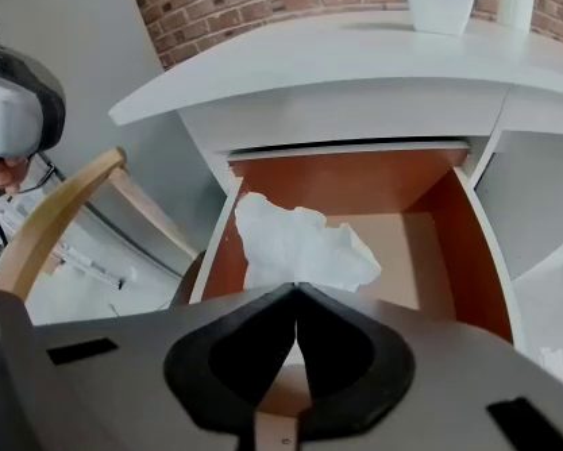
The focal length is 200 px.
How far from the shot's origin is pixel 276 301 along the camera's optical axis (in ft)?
0.325

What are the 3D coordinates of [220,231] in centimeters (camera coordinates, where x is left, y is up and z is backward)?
(6.7, -0.8, -22.6)

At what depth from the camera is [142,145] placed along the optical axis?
0.537m

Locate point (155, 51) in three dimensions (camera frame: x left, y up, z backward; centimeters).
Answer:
(44.9, 56.3, -48.3)

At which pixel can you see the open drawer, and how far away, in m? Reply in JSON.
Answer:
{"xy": [477, 243], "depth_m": 0.165}

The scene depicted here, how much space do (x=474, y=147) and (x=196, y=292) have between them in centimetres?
33.2

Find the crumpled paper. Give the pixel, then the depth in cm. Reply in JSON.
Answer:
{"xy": [296, 243], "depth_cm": 13.1}

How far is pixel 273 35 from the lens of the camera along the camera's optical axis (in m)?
0.178

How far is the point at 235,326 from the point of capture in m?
0.071

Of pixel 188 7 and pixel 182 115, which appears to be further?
pixel 188 7

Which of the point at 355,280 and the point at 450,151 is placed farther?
the point at 450,151

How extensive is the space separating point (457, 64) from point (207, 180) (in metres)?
0.941

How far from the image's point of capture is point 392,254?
0.876 feet

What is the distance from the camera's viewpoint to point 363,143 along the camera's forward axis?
20.4 centimetres

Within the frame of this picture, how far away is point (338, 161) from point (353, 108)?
0.258 feet

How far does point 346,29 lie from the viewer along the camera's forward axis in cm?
13.5

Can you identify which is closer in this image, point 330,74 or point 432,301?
point 330,74

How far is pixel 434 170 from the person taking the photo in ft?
0.676

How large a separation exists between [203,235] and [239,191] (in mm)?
688
